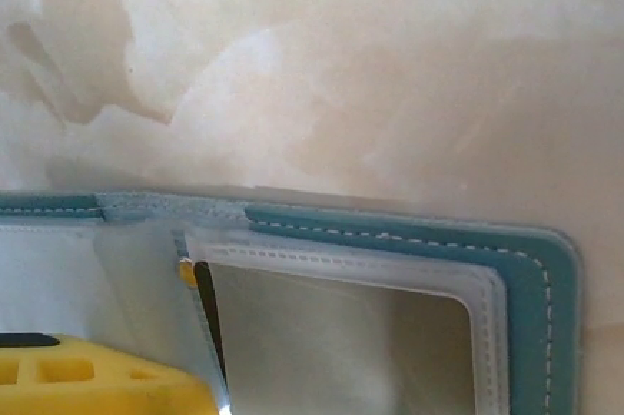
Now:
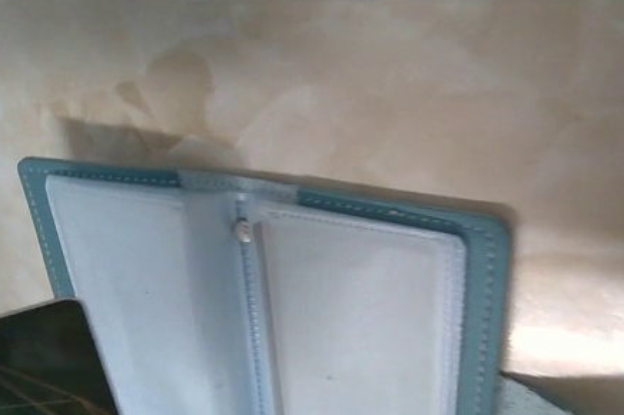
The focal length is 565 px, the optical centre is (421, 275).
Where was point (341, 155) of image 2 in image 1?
[323, 141]
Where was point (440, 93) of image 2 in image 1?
[486, 40]
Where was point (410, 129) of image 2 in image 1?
[432, 102]
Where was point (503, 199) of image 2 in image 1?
[590, 227]
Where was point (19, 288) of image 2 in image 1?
out of view
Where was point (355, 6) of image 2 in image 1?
out of view
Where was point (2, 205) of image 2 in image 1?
out of view
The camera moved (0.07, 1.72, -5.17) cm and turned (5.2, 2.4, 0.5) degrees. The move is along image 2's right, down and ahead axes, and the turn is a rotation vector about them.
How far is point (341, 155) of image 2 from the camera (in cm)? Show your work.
Same point in image 1: (323, 141)
Lens distortion: small
Corrected for the turn = (323, 141) rotated by (-5.2, -2.4, -0.5) degrees = (299, 194)
Parallax in x = 299 - 341 = -42 px
Pixels from centre = 299 - 421 = -122 px
Depth = (focal length * move right - pixels from centre * move ahead) / parallax = (565 * 0.07 - (-122) * (-5.17)) / (-42) = (39.55 - 630.74) / (-42) = -591.19 / (-42) = 14.1 cm
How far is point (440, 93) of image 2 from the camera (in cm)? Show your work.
Same point in image 1: (486, 40)
Lens distortion: small
Corrected for the turn = (486, 40) rotated by (-5.2, -2.4, -0.5) degrees = (459, 98)
Parallax in x = 459 - 440 = 19 px
Pixels from centre = 459 - 421 = 38 px
Depth = (focal length * move right - pixels from centre * move ahead) / parallax = (565 * 0.07 - 38 * (-5.17)) / 19 = (39.55 - (-196.46)) / 19 = 236.01 / 19 = 12.4 cm
